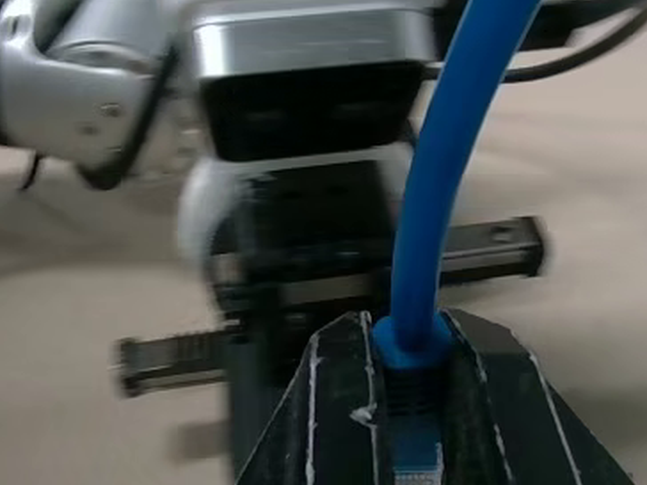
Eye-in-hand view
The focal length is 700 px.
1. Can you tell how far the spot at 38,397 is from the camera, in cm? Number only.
19.0
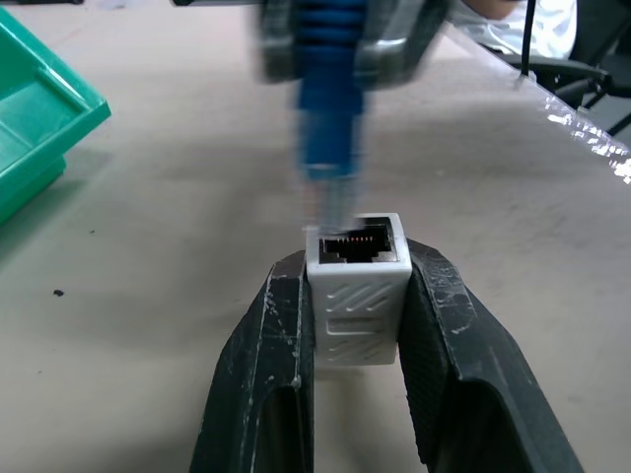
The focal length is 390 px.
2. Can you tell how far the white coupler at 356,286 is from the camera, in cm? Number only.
7.9
